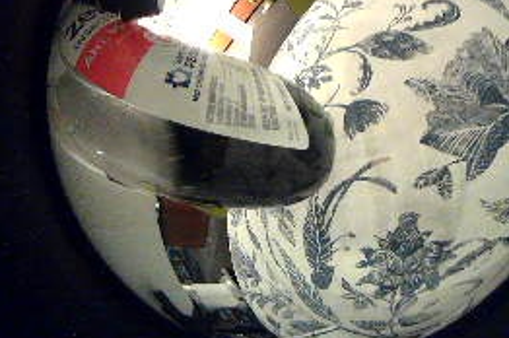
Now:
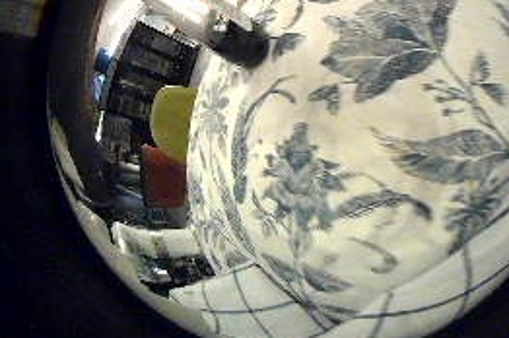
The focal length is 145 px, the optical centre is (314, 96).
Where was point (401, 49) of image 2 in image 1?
[497, 115]
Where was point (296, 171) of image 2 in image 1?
[405, 258]
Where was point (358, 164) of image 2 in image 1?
[469, 233]
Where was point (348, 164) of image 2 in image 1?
[461, 236]
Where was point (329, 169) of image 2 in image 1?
[442, 247]
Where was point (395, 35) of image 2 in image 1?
[488, 100]
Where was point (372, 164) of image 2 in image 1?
[479, 228]
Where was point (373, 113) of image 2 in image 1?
[484, 187]
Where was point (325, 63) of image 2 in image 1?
[427, 141]
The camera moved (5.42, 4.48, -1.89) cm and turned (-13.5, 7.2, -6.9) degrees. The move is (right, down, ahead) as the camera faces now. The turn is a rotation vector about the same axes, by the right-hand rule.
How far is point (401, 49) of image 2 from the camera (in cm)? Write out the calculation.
Same point in image 1: (497, 115)
Lens distortion: too large to triangulate
Depth by eye ≈ 8.8 cm
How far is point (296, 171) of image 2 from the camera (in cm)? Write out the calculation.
Same point in image 1: (405, 258)
Lens distortion: too large to triangulate
Depth by eye ≈ 10.1 cm
